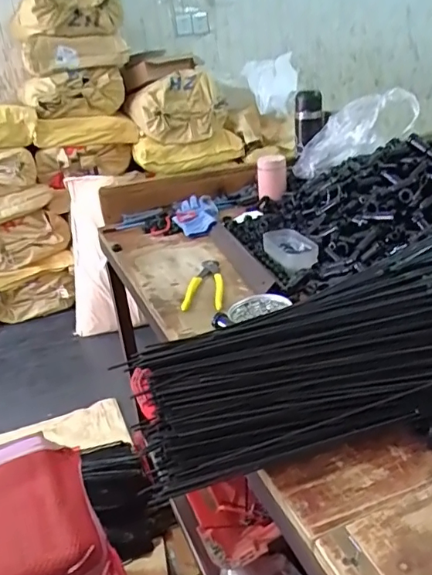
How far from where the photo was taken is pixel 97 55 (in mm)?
2034

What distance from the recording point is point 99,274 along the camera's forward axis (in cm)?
207.4

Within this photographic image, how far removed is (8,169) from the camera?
204.1 cm

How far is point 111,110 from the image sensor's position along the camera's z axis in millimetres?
2303

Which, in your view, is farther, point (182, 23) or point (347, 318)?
point (182, 23)

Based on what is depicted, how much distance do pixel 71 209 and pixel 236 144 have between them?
0.725 m

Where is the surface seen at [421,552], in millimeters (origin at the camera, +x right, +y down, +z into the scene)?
(156, 200, 393)

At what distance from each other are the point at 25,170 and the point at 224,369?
1.774 metres

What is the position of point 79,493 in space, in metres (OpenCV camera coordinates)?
(-0.215, 0.325, 0.828)

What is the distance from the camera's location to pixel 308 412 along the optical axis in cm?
47.3

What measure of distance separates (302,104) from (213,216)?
13.01 inches

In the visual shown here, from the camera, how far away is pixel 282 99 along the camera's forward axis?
209.3cm

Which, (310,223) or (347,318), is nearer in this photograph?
(347,318)

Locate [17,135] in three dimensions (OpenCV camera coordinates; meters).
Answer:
(-0.802, -0.614, 2.112)

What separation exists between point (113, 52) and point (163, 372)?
1.899 meters

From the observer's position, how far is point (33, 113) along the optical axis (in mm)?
2087

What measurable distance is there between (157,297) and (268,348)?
344 millimetres

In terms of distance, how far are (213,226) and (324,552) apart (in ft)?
2.399

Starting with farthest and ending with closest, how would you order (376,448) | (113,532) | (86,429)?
(86,429) > (113,532) > (376,448)

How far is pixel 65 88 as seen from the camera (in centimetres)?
207.1

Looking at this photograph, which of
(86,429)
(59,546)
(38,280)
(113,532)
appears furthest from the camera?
(38,280)

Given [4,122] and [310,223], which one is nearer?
[310,223]

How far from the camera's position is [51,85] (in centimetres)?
205.2
